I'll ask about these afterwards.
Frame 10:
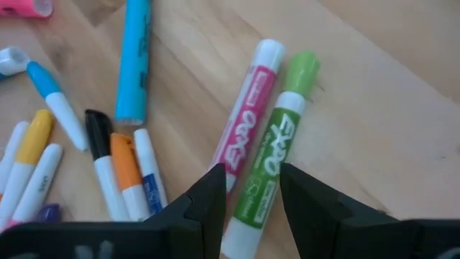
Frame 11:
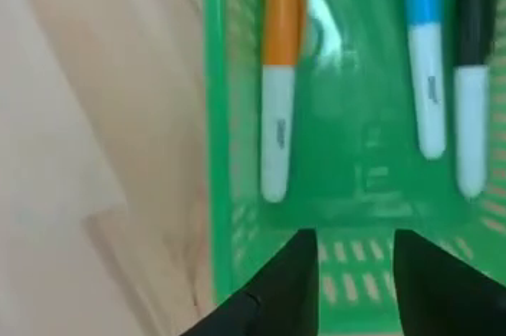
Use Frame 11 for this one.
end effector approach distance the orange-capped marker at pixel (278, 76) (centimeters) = 7
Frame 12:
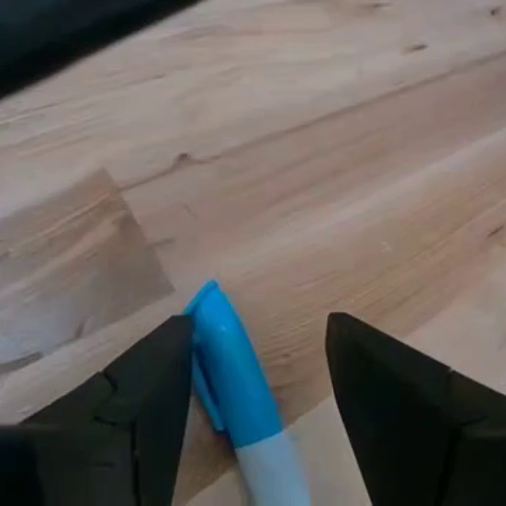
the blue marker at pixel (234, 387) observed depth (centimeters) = 10
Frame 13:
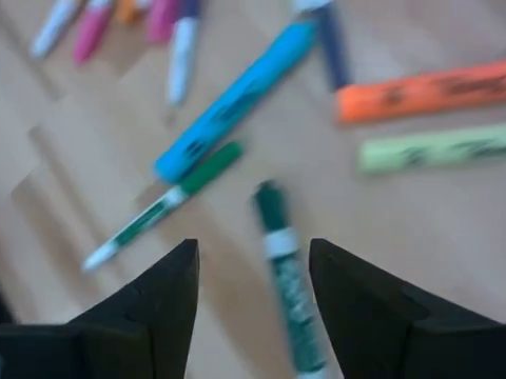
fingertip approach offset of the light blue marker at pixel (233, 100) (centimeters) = 11
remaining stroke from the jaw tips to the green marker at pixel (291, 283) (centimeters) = 6
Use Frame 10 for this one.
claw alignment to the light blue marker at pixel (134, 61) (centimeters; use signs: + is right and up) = -7, 4
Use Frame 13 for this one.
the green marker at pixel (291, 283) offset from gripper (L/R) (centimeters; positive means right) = 3
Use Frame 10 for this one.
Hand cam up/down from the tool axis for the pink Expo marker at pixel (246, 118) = up
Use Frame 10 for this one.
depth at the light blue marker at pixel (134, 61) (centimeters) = 15
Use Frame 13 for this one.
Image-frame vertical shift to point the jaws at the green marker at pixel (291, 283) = down
